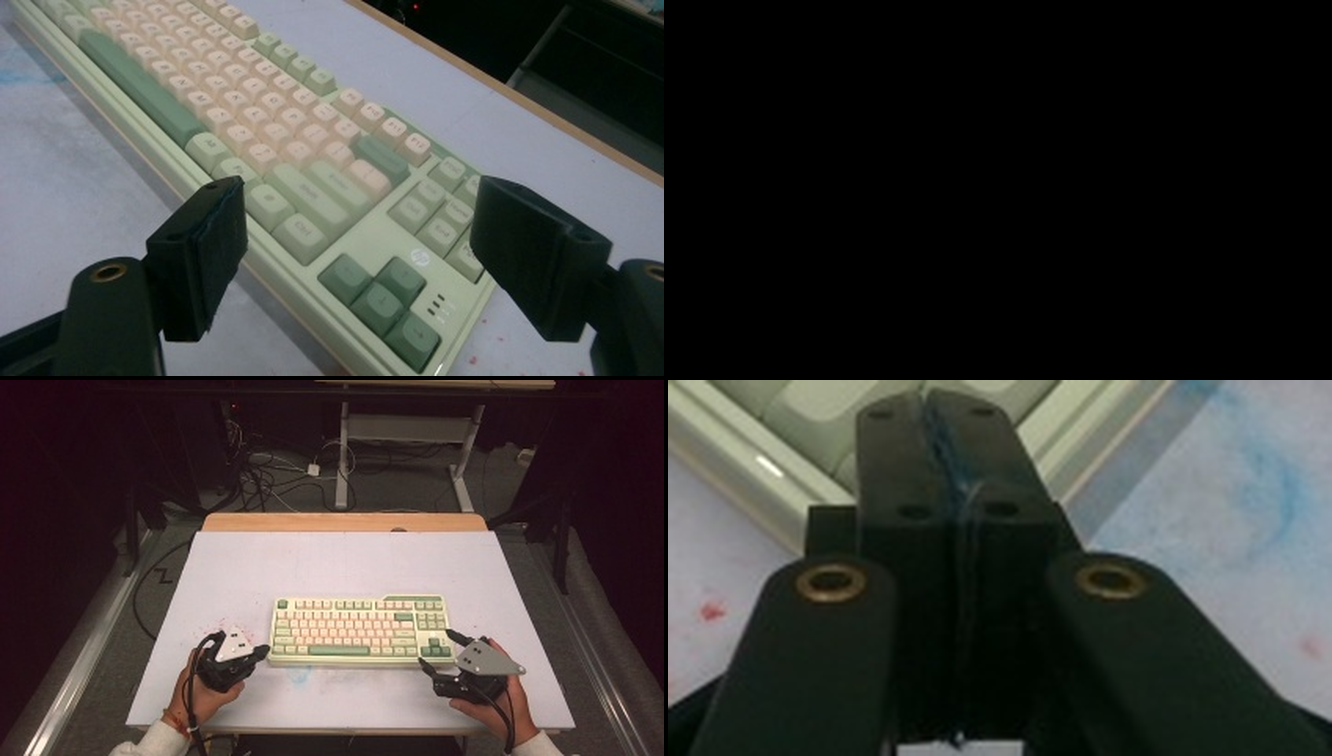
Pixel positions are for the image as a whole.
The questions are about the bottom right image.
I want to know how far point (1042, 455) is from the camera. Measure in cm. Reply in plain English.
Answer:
Seen from the camera, point (1042, 455) lies at a depth of 14.5 centimeters.
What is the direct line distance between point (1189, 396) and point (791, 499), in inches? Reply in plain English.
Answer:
The 3D distance between point (1189, 396) and point (791, 499) comes to 3.5 inches.
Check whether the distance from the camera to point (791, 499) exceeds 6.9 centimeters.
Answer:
Yes
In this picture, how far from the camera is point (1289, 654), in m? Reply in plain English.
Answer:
The distance from the camera to point (1289, 654) is 0.153 meters.
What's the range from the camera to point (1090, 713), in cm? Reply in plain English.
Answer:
In camera coordinates, point (1090, 713) has a depth of 7.3 centimeters.
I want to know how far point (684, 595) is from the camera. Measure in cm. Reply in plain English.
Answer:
Point (684, 595) appears at a camera distance of 15.4 centimeters.
